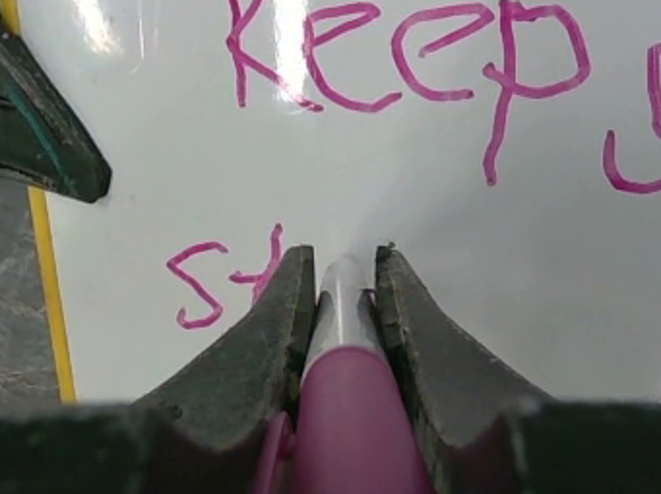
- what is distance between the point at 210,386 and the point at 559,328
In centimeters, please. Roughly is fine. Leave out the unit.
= 13
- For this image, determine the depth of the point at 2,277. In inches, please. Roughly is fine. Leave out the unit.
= 14
